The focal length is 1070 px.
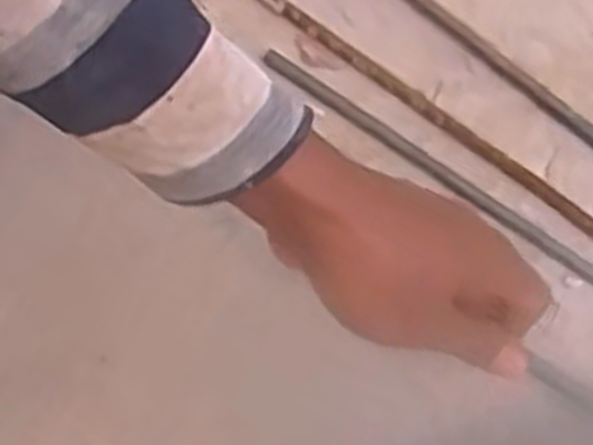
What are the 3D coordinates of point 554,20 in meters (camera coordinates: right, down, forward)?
(0.171, -0.134, 0.736)

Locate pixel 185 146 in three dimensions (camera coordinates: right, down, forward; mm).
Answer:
(-45, -30, 430)

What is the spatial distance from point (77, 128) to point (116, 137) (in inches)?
0.72

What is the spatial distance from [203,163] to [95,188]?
0.243m

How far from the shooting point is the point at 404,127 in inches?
27.51

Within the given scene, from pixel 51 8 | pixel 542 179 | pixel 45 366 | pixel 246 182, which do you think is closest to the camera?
pixel 51 8

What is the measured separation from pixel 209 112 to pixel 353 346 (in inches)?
10.40

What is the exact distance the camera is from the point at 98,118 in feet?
1.401

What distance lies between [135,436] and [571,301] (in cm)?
27.8

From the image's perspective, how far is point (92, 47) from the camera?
40.5 cm

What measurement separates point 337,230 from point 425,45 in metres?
0.308

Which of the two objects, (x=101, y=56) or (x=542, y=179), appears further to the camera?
(x=542, y=179)

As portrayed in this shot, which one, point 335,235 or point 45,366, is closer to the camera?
point 335,235

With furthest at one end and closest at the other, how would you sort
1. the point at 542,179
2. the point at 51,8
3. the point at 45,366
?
the point at 542,179 > the point at 45,366 > the point at 51,8

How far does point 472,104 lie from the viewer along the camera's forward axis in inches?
28.20

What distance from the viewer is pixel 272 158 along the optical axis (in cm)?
43.7

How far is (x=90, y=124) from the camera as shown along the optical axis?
43.2 cm

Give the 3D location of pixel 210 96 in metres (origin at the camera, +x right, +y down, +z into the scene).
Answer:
(-0.034, -0.049, 0.422)

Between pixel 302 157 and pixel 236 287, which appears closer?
pixel 302 157

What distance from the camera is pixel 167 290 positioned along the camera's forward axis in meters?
0.641

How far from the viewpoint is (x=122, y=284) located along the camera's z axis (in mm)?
639

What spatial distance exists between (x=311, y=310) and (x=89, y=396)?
0.144 meters

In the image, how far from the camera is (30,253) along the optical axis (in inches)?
25.20
